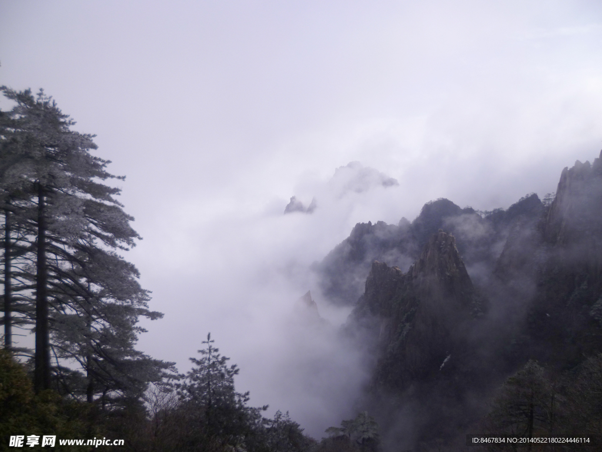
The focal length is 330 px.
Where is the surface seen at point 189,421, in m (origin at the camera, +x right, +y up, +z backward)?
(-5.01, -8.77, -14.67)

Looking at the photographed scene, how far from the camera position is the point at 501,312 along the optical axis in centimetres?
5519

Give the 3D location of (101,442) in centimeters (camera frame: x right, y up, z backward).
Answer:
(-564, -612, -922)

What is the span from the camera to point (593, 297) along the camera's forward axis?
4406 centimetres

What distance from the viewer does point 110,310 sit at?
12.1 meters

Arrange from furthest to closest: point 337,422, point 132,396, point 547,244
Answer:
1. point 337,422
2. point 547,244
3. point 132,396

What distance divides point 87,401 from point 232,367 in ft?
27.4

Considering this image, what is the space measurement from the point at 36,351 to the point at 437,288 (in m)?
58.3

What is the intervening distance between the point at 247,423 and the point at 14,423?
13266 mm

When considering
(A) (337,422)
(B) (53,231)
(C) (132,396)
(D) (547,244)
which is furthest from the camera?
(A) (337,422)

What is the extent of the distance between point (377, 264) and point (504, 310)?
28821mm

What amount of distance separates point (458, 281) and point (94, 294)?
5916cm

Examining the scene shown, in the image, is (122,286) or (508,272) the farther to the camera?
(508,272)

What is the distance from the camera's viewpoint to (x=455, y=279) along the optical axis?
58.2 m

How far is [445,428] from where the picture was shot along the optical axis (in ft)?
152

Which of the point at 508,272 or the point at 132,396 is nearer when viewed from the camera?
the point at 132,396

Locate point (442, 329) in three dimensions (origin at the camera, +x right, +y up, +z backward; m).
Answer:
(24.79, -18.01, -56.94)

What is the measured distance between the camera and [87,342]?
441 inches

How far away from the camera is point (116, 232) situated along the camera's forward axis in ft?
39.2

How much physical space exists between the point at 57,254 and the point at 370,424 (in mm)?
41317

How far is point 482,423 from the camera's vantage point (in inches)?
1142

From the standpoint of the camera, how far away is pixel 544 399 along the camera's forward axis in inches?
804
